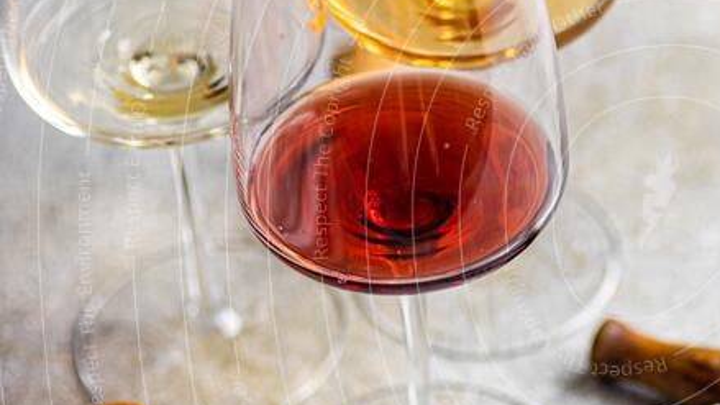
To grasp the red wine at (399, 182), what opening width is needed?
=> About 0.074 m.
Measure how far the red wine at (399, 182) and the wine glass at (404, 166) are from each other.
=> About 0.004 m.
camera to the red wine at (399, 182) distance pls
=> About 0.712 m.
